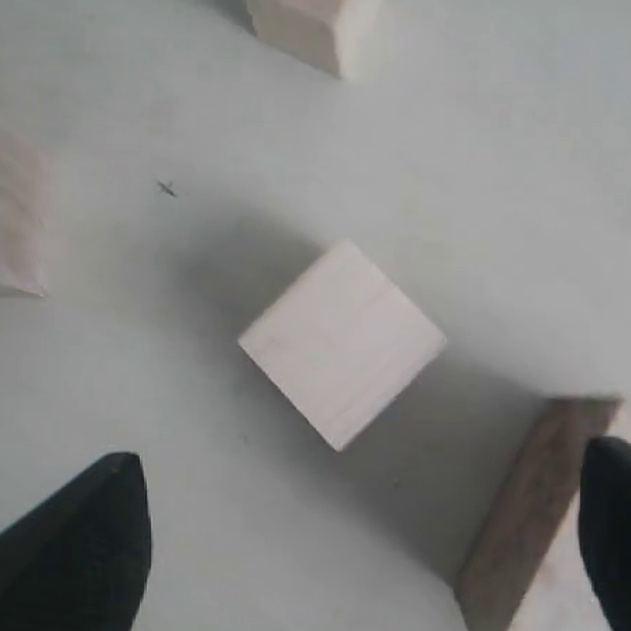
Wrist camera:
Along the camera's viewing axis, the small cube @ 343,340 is 9 inches out.
